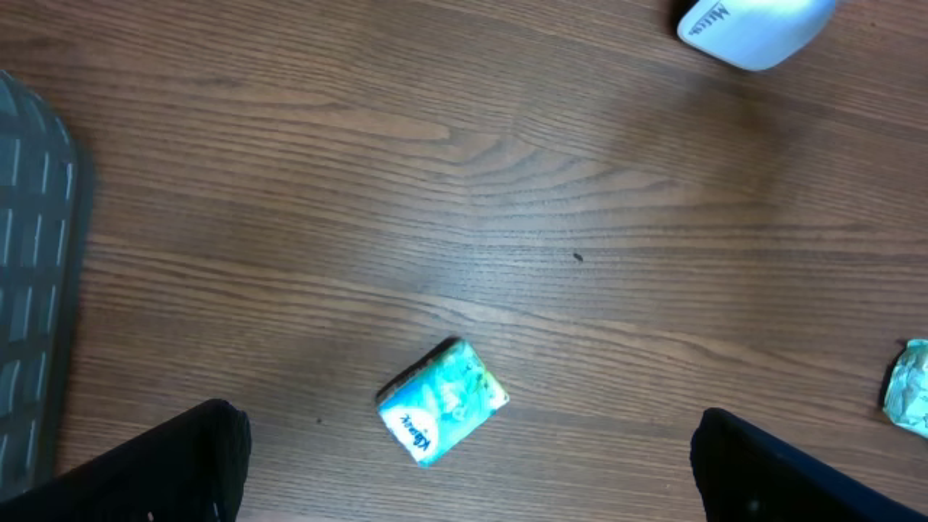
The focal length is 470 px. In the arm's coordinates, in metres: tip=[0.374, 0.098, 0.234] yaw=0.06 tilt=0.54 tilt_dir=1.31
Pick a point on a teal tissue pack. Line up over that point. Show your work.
Teal tissue pack: at (442, 400)
Spot straight below the gripper: (401, 327)
Offset right in the image ~ 0.025 m
Offset up in the image ~ -0.046 m
Image right, in the arm's axes = (cos(yaw), sin(yaw)) = (cos(0.06), sin(0.06)) = (0.998, 0.060)
Image up, in the arm's axes = (-sin(yaw), cos(yaw)) = (-0.060, 0.998)
Move = offset right * image right + offset up * image up = 0.025 * (0.998, 0.060) + (-0.046) * (-0.060, 0.998) = (0.028, -0.044) m
New position = tip + move = (0.374, 0.098) + (0.028, -0.044) = (0.402, 0.054) m
Length of the move = sqrt(0.028**2 + (-0.044)**2) = 0.052 m
Lined up before moving (within 0.02 m)? 0.052 >= 0.02, so no
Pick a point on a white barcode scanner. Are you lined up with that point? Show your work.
White barcode scanner: at (748, 31)
Spot straight below the gripper: (401, 327)
Offset right in the image ~ 0.247 m
Offset up in the image ~ 0.219 m
Image right, in the arm's axes = (cos(yaw), sin(yaw)) = (cos(0.06), sin(0.06)) = (0.998, 0.060)
Image up, in the arm's axes = (-sin(yaw), cos(yaw)) = (-0.060, 0.998)
Move = offset right * image right + offset up * image up = 0.247 * (0.998, 0.060) + 0.219 * (-0.060, 0.998) = (0.233, 0.233) m
New position = tip + move = (0.374, 0.098) + (0.233, 0.233) = (0.607, 0.331) m
Length of the move = sqrt(0.233**2 + 0.233**2) = 0.330 m
Lined up (within 0.02 m)? 0.330 >= 0.02, so no
